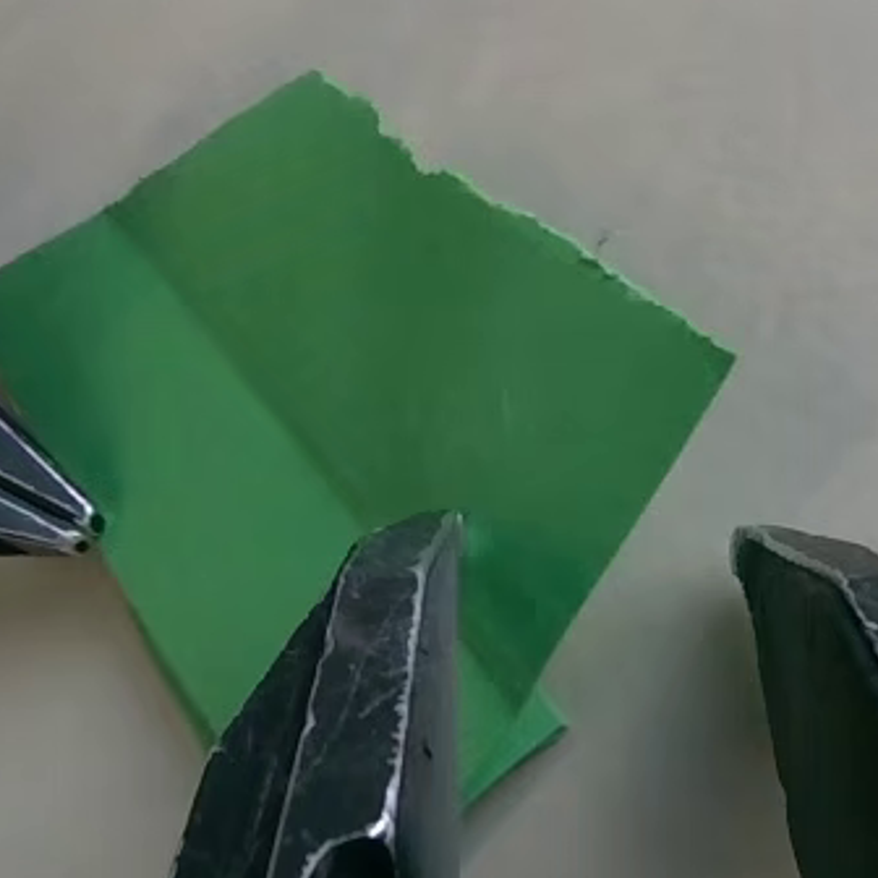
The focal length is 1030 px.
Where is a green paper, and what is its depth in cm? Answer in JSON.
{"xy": [380, 380], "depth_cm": 13.0}
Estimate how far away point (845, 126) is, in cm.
12.4
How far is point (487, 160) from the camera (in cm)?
14.9
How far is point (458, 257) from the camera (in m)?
0.130
